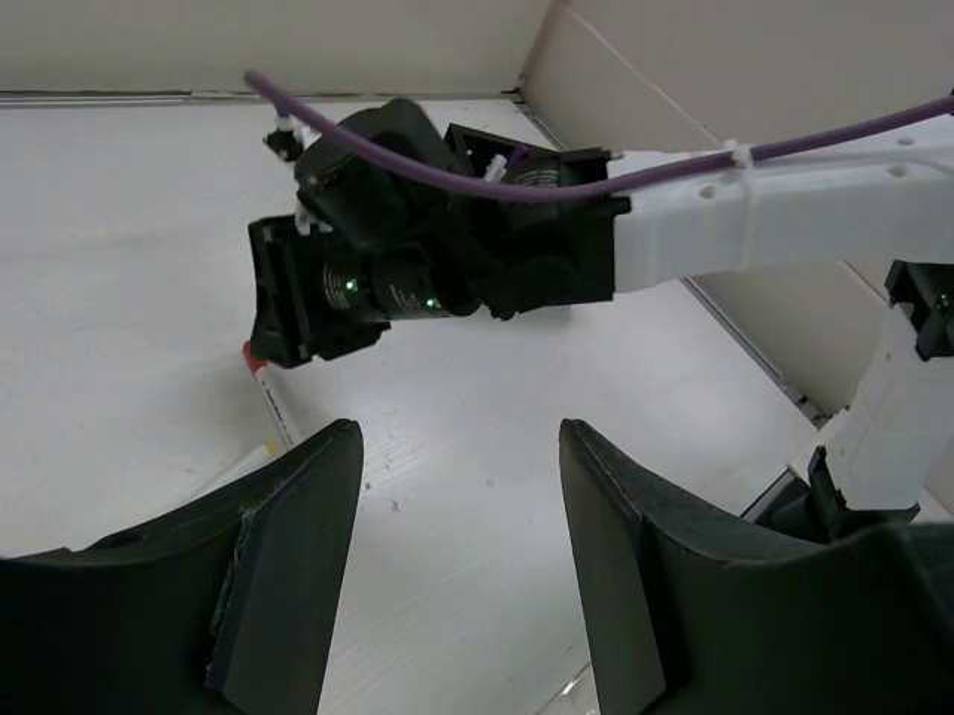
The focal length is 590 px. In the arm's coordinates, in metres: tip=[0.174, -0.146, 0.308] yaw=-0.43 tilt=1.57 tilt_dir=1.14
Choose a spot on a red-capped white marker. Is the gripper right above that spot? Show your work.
Red-capped white marker: pixel (279, 410)
Going straight down, the gripper lands at: (294, 672)
Gap right in the picture ≈ -0.048 m
Gap up in the picture ≈ 0.188 m
Picture right, in the arm's axes = (cos(yaw), sin(yaw)) = (cos(-0.43), sin(-0.43)) = (0.909, -0.417)
Picture up, in the arm's axes = (-sin(yaw), cos(yaw)) = (0.417, 0.909)
Move = gap right × picture right + gap up × picture up = -0.048 × (0.909, -0.417) + 0.188 × (0.417, 0.909) = (0.035, 0.191) m
New position = tip + move = (0.174, -0.146) + (0.035, 0.191) = (0.209, 0.045) m
Distance to move = √(0.035² + 0.191²) = 0.194 m
Lined up (within 0.02 m)? 0.194 ≥ 0.02, so no
